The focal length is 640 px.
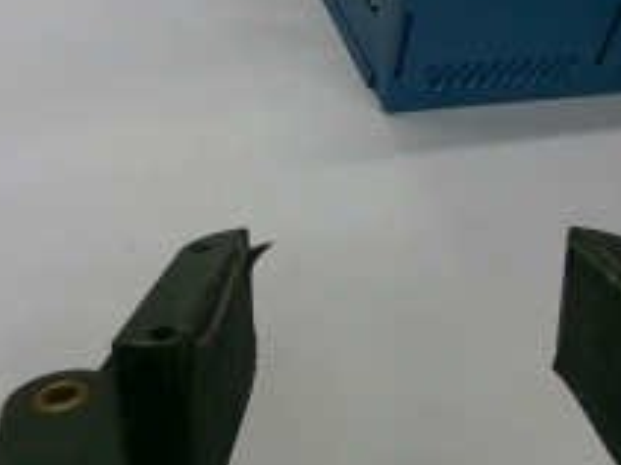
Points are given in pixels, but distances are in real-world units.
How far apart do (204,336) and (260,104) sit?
6.64 inches

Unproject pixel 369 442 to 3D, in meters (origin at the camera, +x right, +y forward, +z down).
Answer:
(0.014, 0.152, 0.050)

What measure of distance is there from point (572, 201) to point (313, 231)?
3.54 inches

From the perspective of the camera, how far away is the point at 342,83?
245mm

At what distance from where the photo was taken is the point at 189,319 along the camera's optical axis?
76 mm

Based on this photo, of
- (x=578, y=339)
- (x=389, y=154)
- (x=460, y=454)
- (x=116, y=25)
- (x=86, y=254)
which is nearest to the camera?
(x=578, y=339)

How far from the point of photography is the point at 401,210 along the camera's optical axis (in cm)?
20.3

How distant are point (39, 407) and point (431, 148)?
0.18m

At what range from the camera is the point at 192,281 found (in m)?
0.09

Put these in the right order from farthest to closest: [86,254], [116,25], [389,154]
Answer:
1. [116,25]
2. [389,154]
3. [86,254]

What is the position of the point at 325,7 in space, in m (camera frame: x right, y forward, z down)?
(0.007, 0.280, -0.099)

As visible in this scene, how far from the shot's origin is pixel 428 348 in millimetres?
170

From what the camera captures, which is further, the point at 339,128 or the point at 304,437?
the point at 339,128

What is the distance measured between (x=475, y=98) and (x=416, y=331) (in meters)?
0.11

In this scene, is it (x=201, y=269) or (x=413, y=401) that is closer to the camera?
(x=201, y=269)

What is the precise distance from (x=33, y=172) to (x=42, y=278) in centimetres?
4.2

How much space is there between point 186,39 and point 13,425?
0.21 metres

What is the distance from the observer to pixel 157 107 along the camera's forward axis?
0.749ft

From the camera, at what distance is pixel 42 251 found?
0.603 feet

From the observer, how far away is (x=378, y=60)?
0.23m

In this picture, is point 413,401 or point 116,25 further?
point 116,25

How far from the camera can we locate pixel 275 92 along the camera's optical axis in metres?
0.24

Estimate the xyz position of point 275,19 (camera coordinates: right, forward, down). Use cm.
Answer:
(-1.4, 27.1, -9.0)
